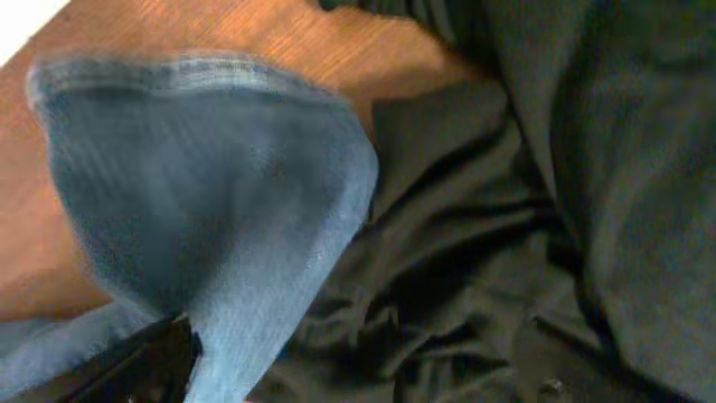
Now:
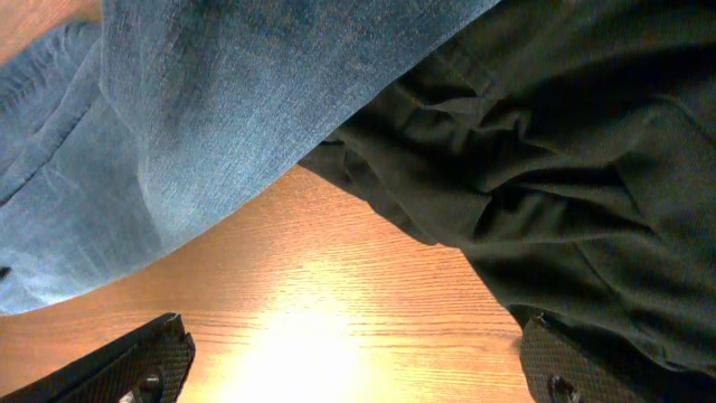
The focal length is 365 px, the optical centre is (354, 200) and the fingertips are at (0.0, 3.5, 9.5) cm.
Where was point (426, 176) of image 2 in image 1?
[338, 379]
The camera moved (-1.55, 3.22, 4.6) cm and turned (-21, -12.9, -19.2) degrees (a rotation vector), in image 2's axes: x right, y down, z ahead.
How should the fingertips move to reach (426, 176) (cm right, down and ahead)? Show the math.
In image 1: (338, 379)
Lens distortion: small
With the camera's turn undone = (338, 379) rotated by (21, 12.9, 19.2) degrees = (386, 234)
Disparity in y = 234 − 176 = 58 px
Pixels from centre = 234 − 200 = 34 px
Depth = (focal length × move down − pixels from centre × move ahead) / disparity = (365 × 3.22 − 34 × 4.6) / 58 = (1175.3 − 156.4) / 58 = 1018.9 / 58 = 17.6 cm
Right of the camera = (x − centre x) × depth / focal length = (426 − 354) × 17.6 / 365 = 3.5 cm
Down from the camera = (y − centre y) × depth / focal length = (176 − 200) × 17.6 / 365 = -1.2 cm
From the fingertips = (right, down, depth) − fingertips = (3.5, -1.2, 17.6) − (0.0, 3.5, 9.5) = (3.5, -4.7, 8.1) cm
Between the fingers? no
